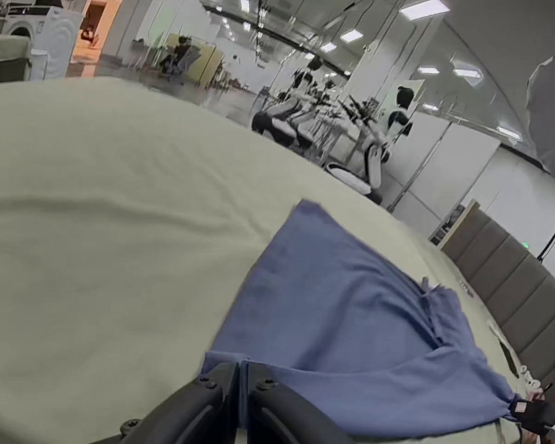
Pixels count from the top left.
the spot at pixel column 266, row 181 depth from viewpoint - 0.554 m
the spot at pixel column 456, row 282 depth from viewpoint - 0.934 m
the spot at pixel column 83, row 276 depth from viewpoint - 0.152 m
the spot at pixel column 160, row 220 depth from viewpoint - 0.256 m
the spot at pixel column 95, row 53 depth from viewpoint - 4.907 m
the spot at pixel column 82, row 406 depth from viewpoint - 0.086 m
